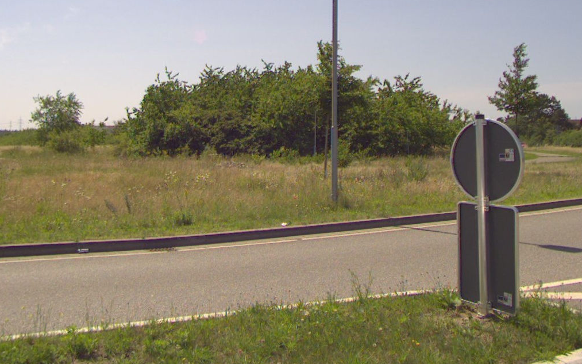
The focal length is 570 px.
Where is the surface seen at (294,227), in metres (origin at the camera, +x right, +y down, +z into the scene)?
(0.04, 0.75, 9.99)

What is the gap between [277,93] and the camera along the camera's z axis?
46372mm

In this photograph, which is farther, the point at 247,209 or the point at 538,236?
the point at 247,209

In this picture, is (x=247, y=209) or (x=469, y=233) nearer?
(x=469, y=233)

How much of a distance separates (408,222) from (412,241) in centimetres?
200

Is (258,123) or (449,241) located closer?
(449,241)

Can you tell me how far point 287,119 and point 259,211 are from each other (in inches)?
1411

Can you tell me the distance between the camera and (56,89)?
2620 inches

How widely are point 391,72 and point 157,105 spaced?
2242cm

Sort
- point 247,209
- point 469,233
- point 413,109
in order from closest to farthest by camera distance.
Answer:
1. point 469,233
2. point 247,209
3. point 413,109

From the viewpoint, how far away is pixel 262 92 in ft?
142

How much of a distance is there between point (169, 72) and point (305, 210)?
45.9 m

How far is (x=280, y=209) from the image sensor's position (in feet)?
36.0

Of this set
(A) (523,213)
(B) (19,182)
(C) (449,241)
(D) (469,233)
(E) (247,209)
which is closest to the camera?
(D) (469,233)

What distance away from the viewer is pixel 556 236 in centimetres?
931

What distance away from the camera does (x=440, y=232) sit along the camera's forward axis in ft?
31.3

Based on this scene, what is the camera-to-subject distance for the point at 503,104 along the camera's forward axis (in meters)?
27.2

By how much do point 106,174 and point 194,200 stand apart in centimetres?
455

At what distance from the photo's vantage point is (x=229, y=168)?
15.4m

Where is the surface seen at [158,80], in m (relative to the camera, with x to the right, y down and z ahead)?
(-11.96, -8.75, 49.59)

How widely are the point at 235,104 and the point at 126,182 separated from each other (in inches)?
1389

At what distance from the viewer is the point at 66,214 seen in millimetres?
9552

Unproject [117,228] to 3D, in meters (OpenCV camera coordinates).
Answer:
(-2.72, 0.70, 8.71)
